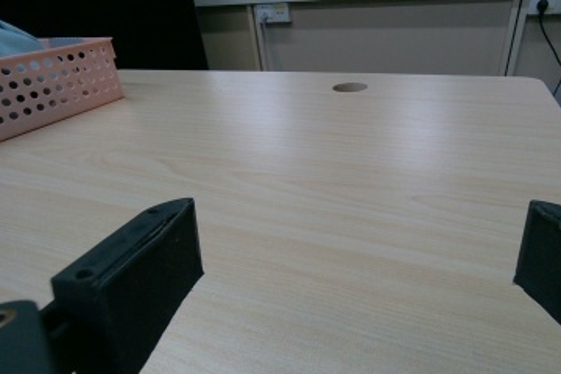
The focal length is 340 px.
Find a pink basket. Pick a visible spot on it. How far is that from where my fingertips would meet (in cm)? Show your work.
Where the fingertips would meet: at (351, 213), depth ≈ 11.2 cm
Pink basket: at (56, 81), depth ≈ 42.3 cm
Forward = object depth − fingertip depth = 42.3 − 11.2 = 31.1 cm
Right of the fingertips ≈ -34.7 cm
Down from the fingertips ≈ -14.3 cm
Straight-line distance = √(forward² + right² + down²) = √(31.1² + (-34.7)² + (-14.3)²) = 48.7 cm
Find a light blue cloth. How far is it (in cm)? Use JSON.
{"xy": [14, 42], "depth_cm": 41.8}
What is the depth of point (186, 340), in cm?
15.3
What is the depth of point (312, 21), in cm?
162.0
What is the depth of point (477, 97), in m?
0.41
